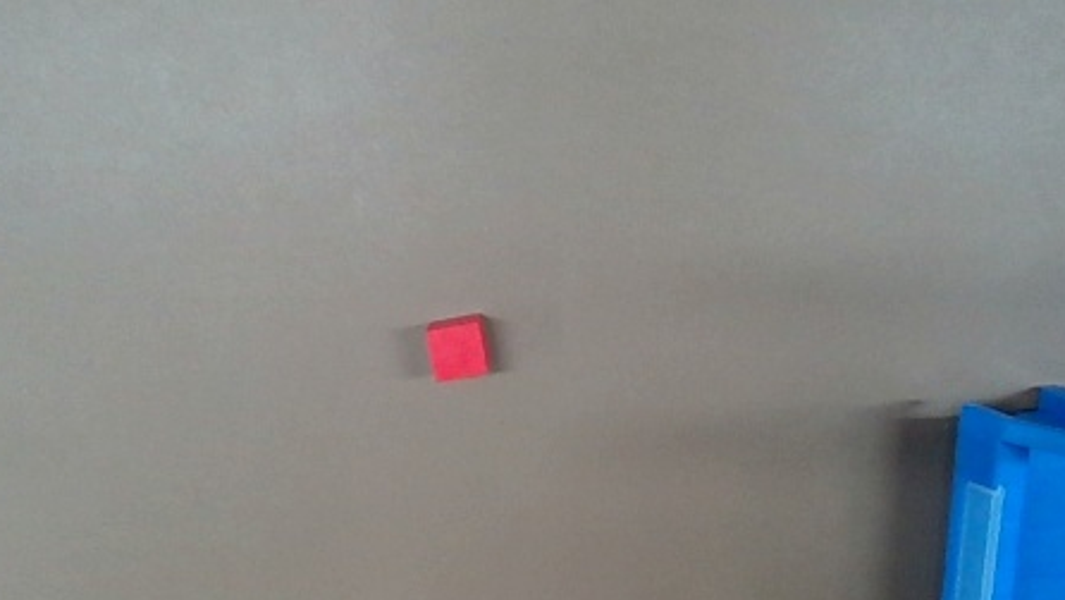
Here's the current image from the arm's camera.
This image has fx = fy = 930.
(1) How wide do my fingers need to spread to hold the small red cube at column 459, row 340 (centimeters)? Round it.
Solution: 4
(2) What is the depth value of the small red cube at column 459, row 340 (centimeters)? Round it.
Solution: 59
